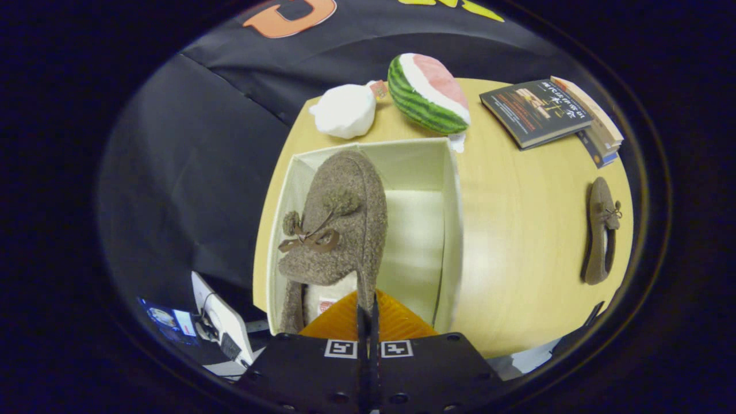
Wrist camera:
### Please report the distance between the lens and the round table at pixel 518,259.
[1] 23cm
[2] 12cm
1

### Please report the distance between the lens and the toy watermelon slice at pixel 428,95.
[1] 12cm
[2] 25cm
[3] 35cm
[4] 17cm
2

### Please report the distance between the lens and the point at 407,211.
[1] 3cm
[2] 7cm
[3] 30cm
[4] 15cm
3

